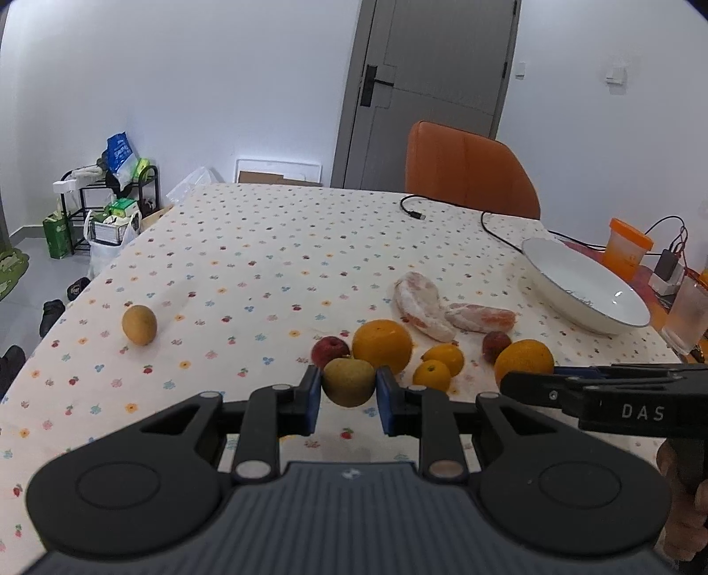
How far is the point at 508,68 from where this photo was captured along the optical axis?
141.2cm

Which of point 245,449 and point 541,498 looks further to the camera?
point 245,449

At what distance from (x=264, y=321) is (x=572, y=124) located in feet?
4.92

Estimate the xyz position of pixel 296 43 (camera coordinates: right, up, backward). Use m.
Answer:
(-0.285, 1.297, -1.314)

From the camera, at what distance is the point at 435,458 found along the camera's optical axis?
6.4cm

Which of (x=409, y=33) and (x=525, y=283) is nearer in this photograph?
(x=525, y=283)

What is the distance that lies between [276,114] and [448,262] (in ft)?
5.06

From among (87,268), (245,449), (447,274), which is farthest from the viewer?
(87,268)

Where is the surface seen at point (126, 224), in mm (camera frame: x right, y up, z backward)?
(-1096, 348, -1302)

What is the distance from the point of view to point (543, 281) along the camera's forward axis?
0.33 meters

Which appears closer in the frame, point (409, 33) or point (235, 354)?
point (235, 354)

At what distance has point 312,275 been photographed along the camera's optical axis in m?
0.32

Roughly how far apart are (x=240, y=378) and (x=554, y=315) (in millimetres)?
331

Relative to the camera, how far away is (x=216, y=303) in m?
0.26

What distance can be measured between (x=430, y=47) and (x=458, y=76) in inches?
9.00

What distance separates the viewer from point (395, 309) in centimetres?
28.8

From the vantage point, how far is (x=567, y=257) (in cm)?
42.5

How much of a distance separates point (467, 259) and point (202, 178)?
1523 millimetres

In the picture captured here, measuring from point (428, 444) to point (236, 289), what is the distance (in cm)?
24.0

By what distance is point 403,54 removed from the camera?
4.540ft

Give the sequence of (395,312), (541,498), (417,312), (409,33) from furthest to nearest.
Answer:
(409,33) > (395,312) > (417,312) > (541,498)

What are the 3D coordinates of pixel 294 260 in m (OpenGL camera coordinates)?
(-0.059, 0.036, -0.334)

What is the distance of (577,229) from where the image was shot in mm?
1094
